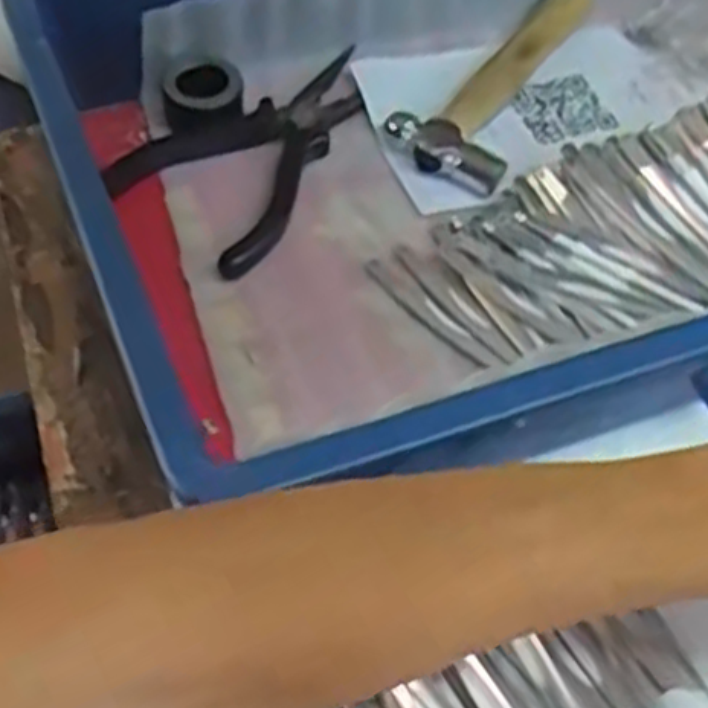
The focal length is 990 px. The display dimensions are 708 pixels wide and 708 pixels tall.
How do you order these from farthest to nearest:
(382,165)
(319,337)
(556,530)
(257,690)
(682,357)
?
1. (382,165)
2. (319,337)
3. (682,357)
4. (556,530)
5. (257,690)

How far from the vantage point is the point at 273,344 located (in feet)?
1.36

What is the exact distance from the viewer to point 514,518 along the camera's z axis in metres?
0.24

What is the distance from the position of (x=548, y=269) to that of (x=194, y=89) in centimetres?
19.2

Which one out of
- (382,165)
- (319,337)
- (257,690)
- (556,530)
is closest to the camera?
(257,690)

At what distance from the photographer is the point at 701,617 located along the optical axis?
1.143ft

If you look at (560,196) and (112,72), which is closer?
(560,196)

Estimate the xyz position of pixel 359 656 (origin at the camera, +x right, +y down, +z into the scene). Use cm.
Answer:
(0.1, 7.0, 22.3)

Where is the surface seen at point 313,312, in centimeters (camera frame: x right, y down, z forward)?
(-1.7, -1.7, 41.8)

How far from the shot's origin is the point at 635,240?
41.9 centimetres

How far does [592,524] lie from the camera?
0.24 metres

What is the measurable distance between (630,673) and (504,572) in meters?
0.11

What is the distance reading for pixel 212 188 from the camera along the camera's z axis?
0.46 m

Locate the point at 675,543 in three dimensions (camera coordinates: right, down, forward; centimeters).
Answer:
(8.0, 4.7, 24.6)

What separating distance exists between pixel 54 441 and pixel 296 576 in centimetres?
20.3

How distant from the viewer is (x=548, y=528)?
0.24 meters

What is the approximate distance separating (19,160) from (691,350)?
325mm

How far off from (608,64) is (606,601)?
0.35 meters

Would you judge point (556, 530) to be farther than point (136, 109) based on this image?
No

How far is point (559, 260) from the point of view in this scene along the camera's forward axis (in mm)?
418

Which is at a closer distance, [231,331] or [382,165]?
[231,331]

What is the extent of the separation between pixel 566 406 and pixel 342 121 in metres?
0.22

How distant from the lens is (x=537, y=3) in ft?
1.78
